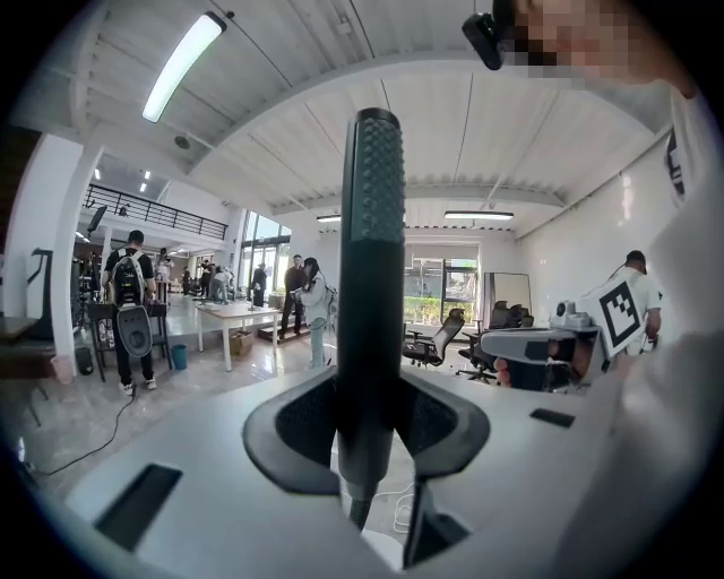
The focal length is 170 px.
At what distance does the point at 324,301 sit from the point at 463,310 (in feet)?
5.995

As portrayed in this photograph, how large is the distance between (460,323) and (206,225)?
6.621 m

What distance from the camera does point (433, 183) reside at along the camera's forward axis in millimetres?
2219

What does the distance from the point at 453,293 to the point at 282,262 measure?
4882 millimetres

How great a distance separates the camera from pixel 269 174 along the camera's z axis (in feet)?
7.224

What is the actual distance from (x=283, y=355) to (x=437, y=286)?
12.778 feet

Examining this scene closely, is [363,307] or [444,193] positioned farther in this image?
[444,193]

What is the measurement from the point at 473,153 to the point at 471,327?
3.823 meters

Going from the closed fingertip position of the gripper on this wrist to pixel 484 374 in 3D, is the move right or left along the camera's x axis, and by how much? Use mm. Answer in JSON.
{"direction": "right", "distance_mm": 1688}

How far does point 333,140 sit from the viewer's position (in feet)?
5.254

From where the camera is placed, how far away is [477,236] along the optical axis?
364.8cm

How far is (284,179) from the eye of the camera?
2.346 m

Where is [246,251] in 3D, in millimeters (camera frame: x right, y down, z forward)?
(-3697, -1078, 4827)

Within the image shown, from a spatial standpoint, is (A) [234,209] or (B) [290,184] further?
(A) [234,209]

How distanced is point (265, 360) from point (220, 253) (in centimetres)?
441.3

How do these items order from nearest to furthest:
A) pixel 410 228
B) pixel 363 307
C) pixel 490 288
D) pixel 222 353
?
pixel 363 307
pixel 222 353
pixel 490 288
pixel 410 228

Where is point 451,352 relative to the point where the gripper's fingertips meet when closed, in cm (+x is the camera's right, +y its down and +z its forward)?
(180.5, 129.7, 296.7)

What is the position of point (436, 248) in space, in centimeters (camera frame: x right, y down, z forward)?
(197.6, -98.5, 428.0)

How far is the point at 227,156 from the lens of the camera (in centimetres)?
163.1

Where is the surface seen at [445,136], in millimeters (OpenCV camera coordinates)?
(871, -1558, 1340)

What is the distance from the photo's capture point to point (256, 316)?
2176 millimetres

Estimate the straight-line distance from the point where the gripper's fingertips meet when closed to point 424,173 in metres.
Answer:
2.646

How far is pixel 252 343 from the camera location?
2867 millimetres

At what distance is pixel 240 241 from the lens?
15.194 ft

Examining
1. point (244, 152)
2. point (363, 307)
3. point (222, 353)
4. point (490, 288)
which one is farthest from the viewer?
point (490, 288)

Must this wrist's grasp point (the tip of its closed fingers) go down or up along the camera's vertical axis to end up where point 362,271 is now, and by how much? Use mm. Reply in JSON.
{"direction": "up", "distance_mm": 58}

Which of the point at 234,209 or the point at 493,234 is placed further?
the point at 234,209
